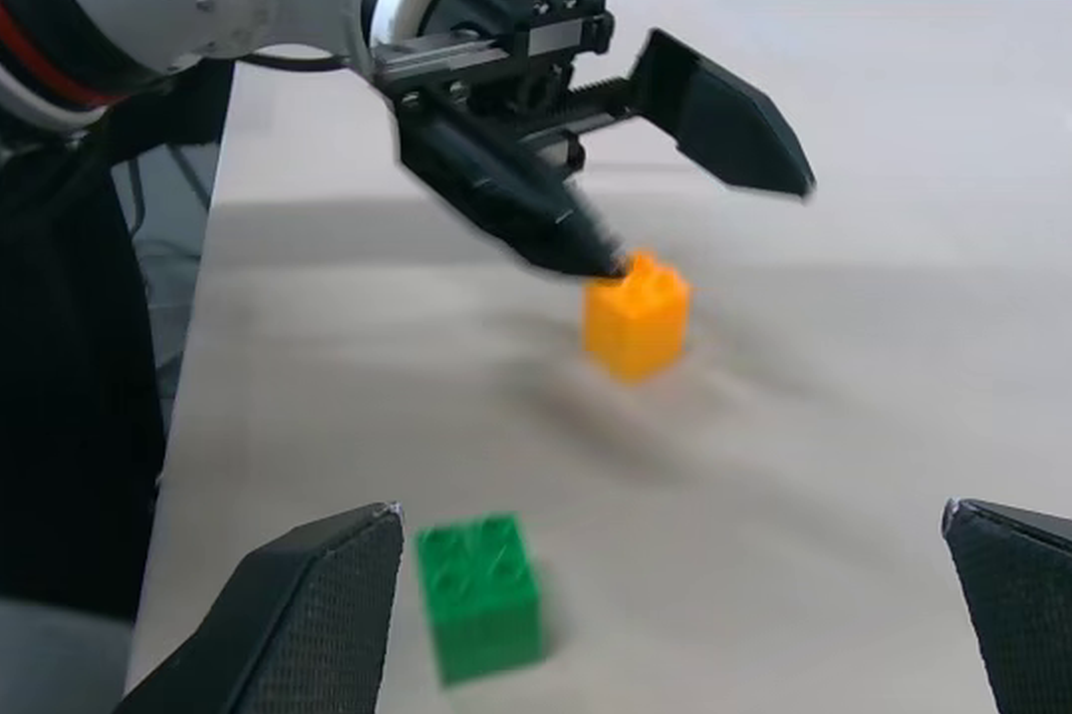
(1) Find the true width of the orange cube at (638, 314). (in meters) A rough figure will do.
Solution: 0.04 m
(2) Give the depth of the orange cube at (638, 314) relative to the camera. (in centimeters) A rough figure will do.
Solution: 29 cm
